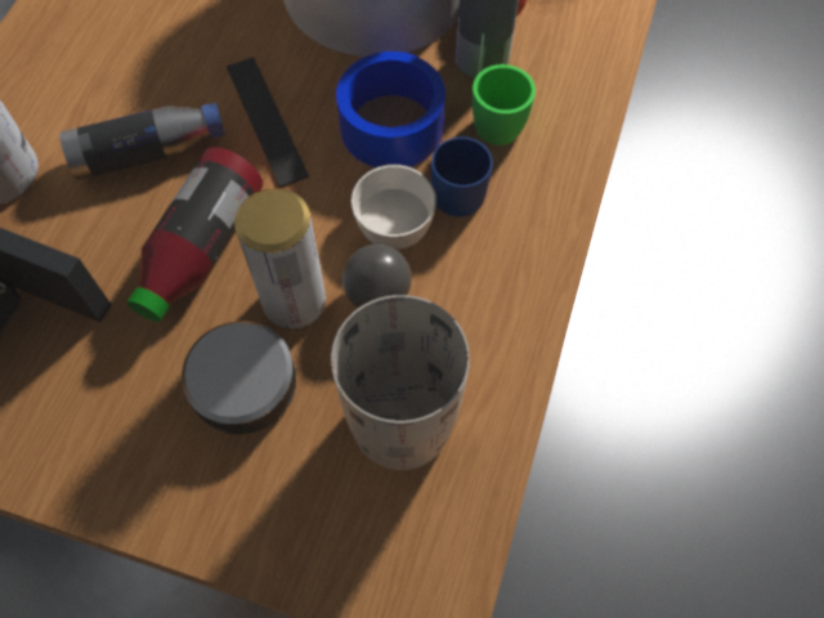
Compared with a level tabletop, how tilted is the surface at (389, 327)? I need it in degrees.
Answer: 89
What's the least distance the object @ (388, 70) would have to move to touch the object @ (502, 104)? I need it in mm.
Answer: 24
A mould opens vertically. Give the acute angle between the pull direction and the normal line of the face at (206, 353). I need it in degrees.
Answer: 0
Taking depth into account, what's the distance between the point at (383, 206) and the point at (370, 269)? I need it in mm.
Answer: 107
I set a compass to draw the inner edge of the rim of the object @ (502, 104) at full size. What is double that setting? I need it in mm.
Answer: 48
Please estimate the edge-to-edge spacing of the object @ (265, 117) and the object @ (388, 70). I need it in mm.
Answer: 42
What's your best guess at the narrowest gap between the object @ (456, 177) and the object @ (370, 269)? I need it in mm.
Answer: 70
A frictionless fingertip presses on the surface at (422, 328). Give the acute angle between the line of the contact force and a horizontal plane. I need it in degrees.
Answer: 1
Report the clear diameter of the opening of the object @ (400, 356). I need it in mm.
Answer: 87
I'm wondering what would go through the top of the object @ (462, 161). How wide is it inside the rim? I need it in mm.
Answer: 48
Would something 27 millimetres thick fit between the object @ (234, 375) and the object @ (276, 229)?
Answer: no
